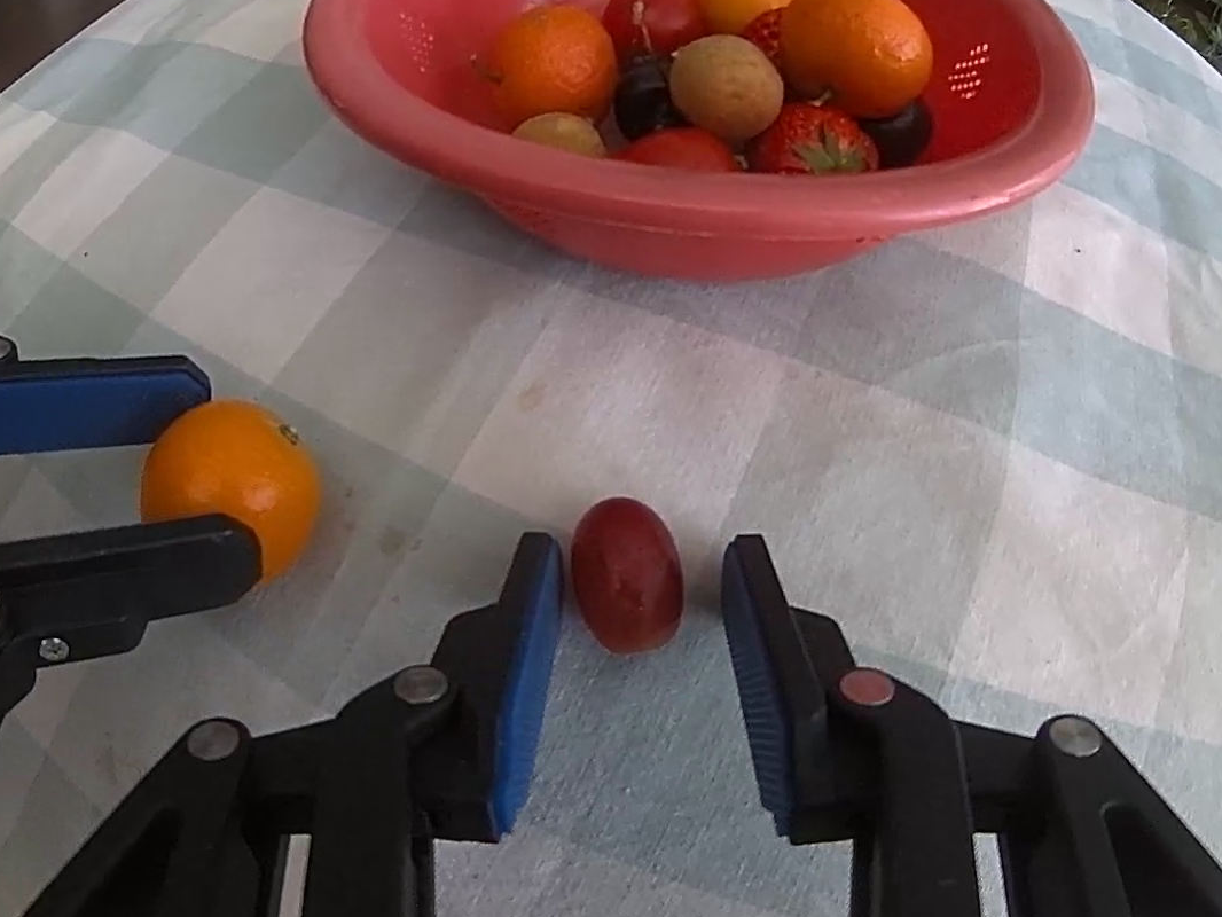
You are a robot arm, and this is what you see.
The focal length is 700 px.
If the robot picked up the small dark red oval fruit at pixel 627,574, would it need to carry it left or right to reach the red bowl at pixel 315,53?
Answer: Left.
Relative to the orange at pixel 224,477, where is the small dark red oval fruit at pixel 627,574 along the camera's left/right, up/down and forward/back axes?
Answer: Right by 6.7cm, down by 1.7cm, forward by 1.3cm.
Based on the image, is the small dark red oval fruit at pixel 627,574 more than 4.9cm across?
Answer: No.
